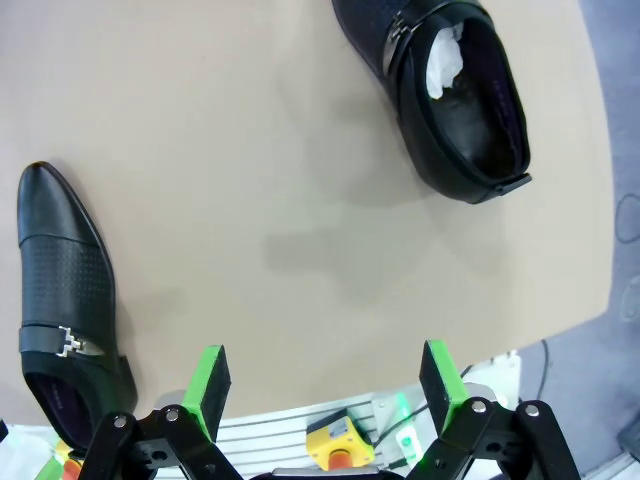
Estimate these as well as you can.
Prompt: Along the viewing direction, how far away is pixel (318,268) in centimetres? Answer in JSON.
Response: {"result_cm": 30.5}

Prompt: Find the depth of pixel (513,450). (in centimetres) Answer in JSON.
Response: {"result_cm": 8.1}

Prompt: Identify the one closer to the camera: pixel (587,366) or pixel (57,399). Answer in JSON.
Response: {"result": "pixel (57,399)"}

Prompt: Camera distance of pixel (577,196) in centimetres? Answer in JSON.
Response: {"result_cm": 29.8}

